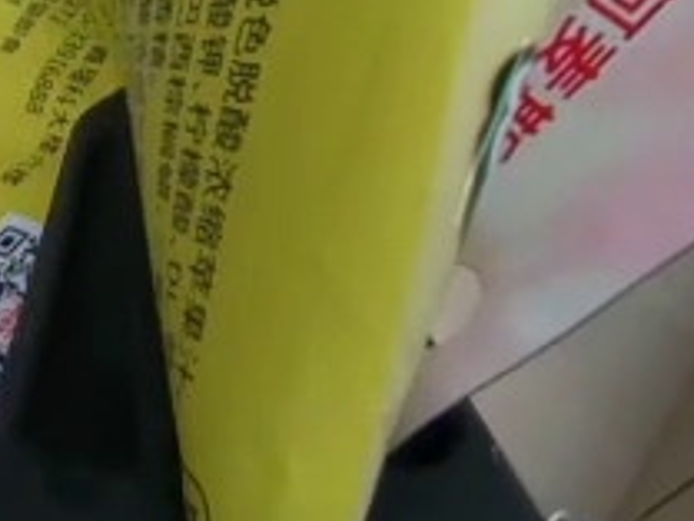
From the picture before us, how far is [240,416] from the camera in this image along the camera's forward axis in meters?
0.068

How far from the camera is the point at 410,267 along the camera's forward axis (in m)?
0.064

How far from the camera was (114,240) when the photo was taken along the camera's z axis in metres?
0.093

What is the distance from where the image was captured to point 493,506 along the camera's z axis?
0.081m

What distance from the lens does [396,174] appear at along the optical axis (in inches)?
2.48

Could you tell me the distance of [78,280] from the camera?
89 millimetres

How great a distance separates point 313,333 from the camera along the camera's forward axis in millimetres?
66

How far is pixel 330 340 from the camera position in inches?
2.58

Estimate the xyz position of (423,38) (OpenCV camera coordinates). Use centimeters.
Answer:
(0.4, -1.2, 6.2)
